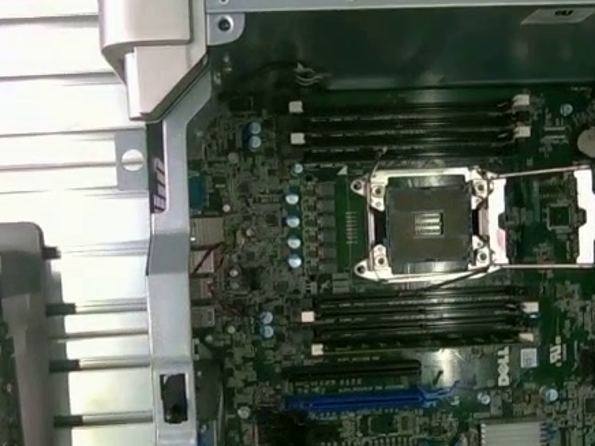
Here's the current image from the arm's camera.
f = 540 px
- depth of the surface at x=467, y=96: 37.3 centimetres
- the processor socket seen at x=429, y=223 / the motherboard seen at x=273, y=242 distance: 10.5 centimetres
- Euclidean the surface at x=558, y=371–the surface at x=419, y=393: 10.1 centimetres
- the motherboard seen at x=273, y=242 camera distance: 35.8 centimetres
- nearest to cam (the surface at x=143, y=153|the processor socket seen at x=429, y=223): The surface at x=143, y=153
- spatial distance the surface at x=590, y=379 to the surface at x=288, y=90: 28.6 centimetres
